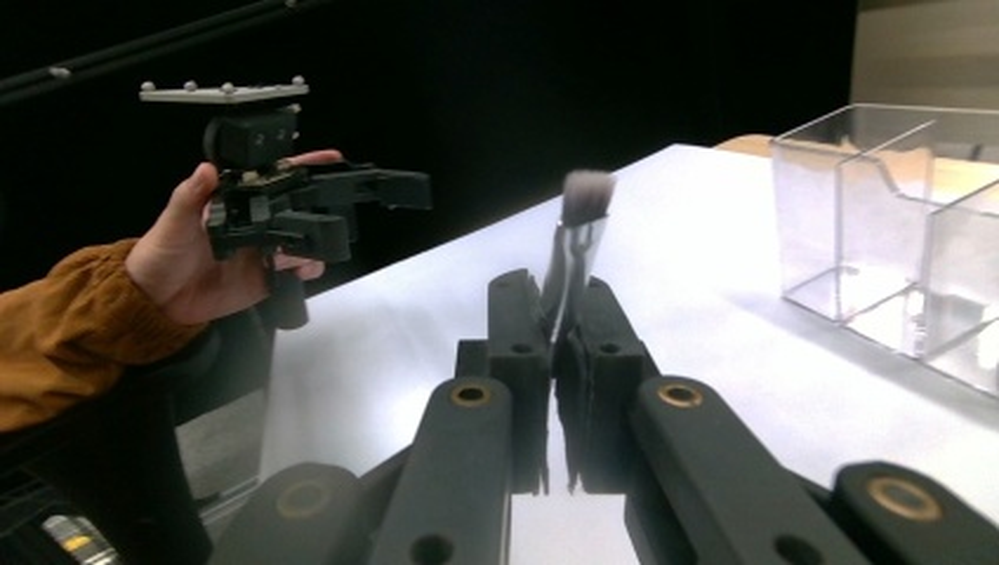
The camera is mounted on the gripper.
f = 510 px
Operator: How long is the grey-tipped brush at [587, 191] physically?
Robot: 2.8 centimeters
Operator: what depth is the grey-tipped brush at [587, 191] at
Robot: 7.3 centimeters
